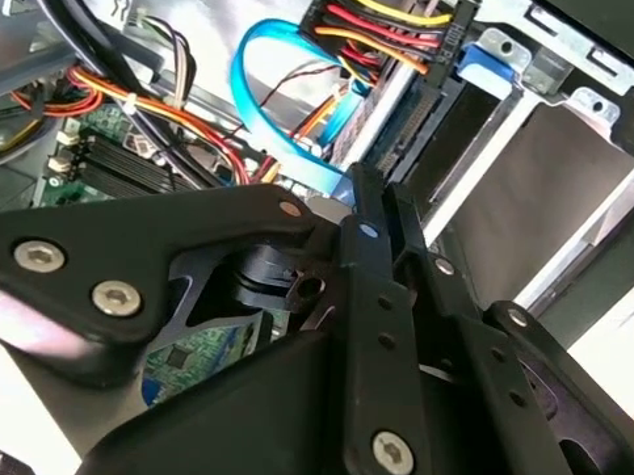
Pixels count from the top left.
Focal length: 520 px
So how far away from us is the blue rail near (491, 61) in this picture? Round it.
About 0.16 m.
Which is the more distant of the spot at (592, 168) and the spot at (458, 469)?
The spot at (592, 168) is further away.
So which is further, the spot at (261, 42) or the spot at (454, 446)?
The spot at (261, 42) is deeper.
